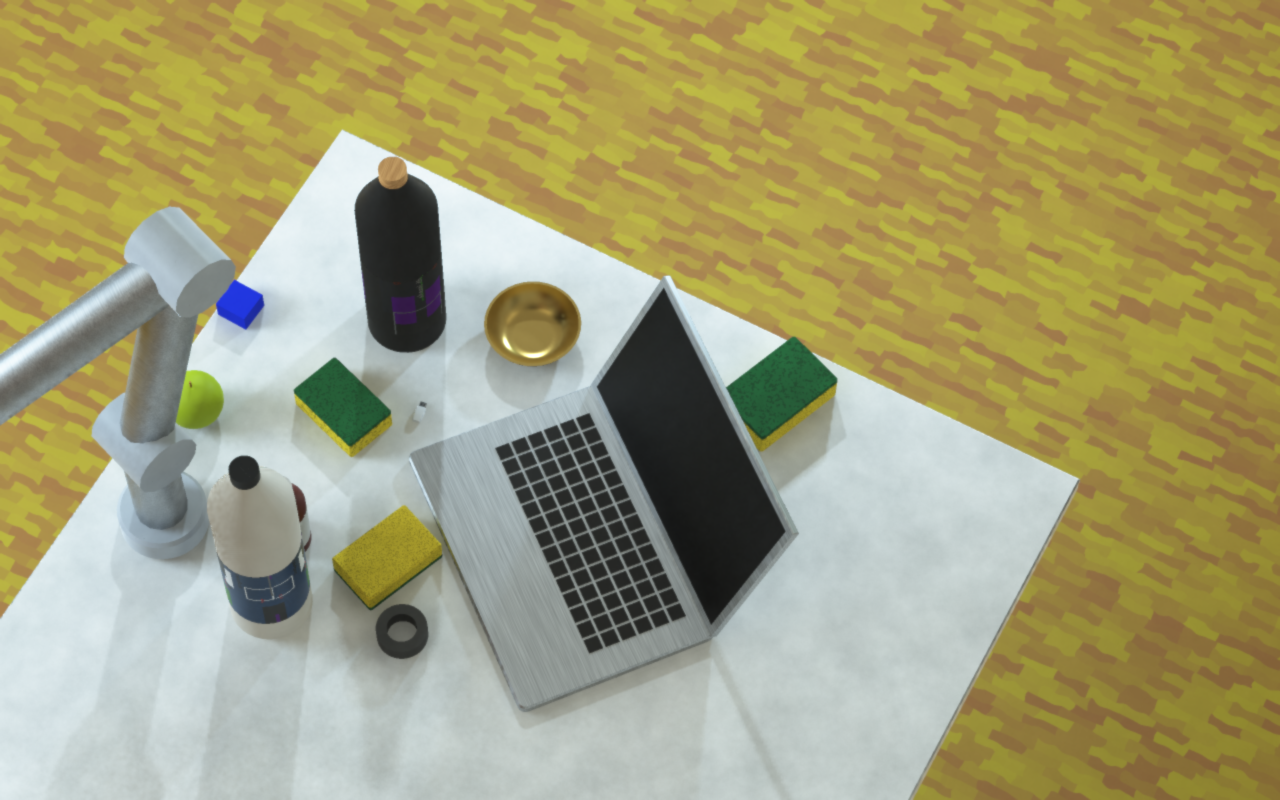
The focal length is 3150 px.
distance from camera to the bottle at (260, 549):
3.13 meters
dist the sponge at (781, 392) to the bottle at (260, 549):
0.63 meters
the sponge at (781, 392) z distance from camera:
3.43 meters
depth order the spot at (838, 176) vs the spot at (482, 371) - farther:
The spot at (838, 176)
